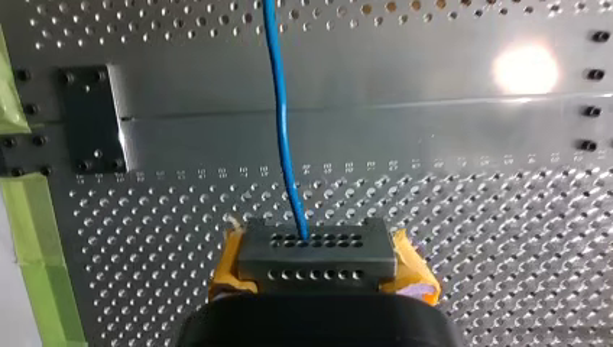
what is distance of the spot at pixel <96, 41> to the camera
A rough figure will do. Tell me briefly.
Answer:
Around 38 centimeters.
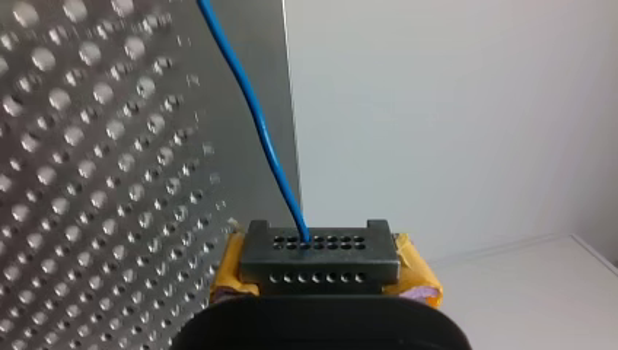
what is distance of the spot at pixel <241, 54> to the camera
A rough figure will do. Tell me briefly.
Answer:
Around 22 centimeters.
